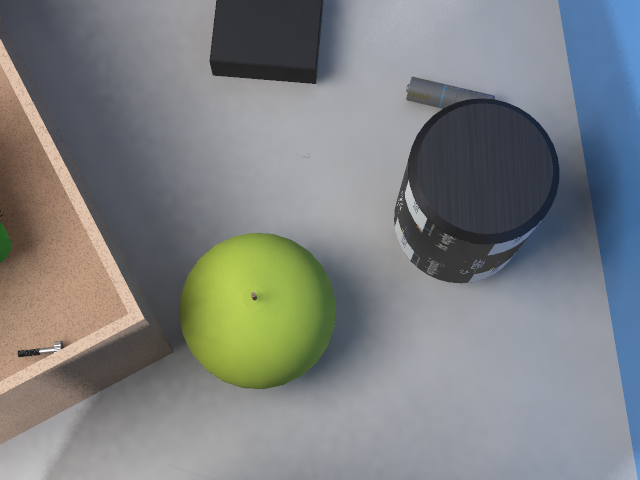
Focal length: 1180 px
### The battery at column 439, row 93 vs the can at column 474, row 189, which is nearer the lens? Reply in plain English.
Checking the battery at column 439, row 93 against the can at column 474, row 189, the one with less depth is the can.

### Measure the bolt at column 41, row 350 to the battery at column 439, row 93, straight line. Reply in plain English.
The direct distance between the bolt at column 41, row 350 and the battery at column 439, row 93 works out to 26.8cm.

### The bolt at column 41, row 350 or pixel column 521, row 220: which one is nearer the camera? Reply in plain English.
Of pixel column 521, row 220 and the bolt at column 41, row 350, the one nearer the lens is pixel column 521, row 220.

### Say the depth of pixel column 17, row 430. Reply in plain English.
Relative to the camera, pixel column 17, row 430 sits at a depth of 63.6cm.

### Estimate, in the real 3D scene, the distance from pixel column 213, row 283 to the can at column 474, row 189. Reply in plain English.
The distance separating pixel column 213, row 283 and the can at column 474, row 189 is roughly 14.0cm.

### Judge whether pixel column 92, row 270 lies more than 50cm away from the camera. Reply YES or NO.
YES

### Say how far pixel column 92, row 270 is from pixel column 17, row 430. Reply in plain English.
The vector from pixel column 92, row 270 to pixel column 17, row 430 has a length of 9.7cm.

